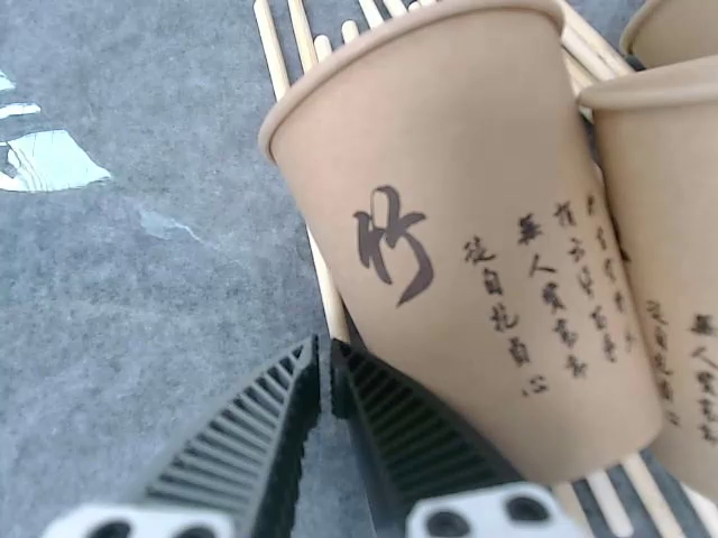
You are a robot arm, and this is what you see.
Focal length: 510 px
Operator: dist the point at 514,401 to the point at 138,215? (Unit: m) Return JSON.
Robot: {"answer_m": 0.127}
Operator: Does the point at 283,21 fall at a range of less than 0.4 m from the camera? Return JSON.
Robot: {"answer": true}
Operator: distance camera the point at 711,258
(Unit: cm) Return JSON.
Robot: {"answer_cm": 8.6}
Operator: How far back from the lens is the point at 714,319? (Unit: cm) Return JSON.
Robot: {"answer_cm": 8.9}
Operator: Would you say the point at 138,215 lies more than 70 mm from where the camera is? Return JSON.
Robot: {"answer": true}
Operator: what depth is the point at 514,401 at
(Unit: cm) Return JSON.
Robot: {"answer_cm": 9.4}
